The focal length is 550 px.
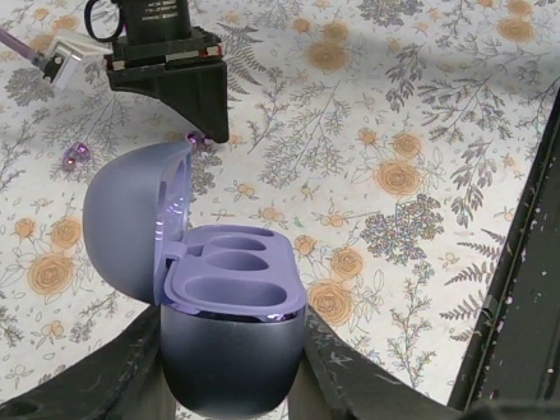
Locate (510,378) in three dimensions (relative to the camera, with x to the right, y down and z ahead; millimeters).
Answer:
(177, 130, 428)

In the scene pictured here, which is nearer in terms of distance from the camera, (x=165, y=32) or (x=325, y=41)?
(x=165, y=32)

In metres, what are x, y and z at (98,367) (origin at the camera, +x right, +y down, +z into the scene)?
(-0.031, 0.027, 0.090)

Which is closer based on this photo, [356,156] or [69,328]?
[69,328]

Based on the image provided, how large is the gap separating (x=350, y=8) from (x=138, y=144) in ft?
1.001

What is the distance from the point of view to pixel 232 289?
0.333ft

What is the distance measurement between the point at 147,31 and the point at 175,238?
0.371m

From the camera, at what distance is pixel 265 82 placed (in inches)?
23.20

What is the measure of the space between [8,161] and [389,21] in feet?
1.456

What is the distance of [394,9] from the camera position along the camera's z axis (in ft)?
2.170

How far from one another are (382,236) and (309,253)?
0.221ft

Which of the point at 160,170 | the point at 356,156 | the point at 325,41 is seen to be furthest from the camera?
the point at 325,41

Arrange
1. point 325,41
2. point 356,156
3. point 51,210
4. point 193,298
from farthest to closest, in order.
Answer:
1. point 325,41
2. point 356,156
3. point 51,210
4. point 193,298

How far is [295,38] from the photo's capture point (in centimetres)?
62.9

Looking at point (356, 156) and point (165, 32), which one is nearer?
point (165, 32)

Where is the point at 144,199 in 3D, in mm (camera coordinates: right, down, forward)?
(-28, -2, 113)

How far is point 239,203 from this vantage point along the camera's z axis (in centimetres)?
50.5

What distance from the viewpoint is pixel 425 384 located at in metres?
0.423

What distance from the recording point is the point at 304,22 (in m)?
0.643

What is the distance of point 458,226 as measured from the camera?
50.3cm

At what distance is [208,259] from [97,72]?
20.94 inches

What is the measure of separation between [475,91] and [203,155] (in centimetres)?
29.3

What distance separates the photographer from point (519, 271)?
1.575 feet
